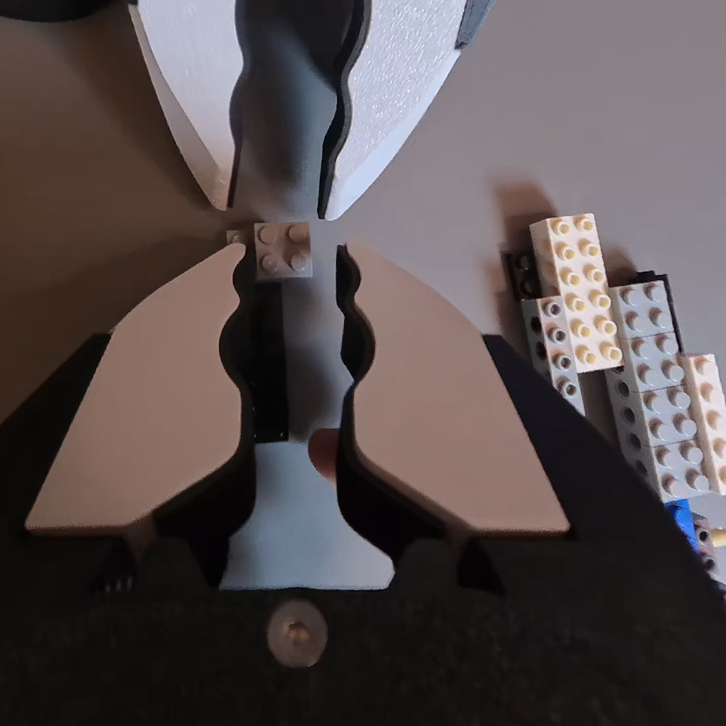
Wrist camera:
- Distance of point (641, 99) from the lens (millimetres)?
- Estimated at 181 mm.
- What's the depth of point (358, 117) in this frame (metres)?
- The depth is 0.116 m.
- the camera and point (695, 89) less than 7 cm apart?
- no
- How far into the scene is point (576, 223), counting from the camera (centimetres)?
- 16.2 cm or so.
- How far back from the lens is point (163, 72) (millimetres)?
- Its depth is about 101 mm.
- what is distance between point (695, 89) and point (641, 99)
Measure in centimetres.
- Around 2.2 cm.
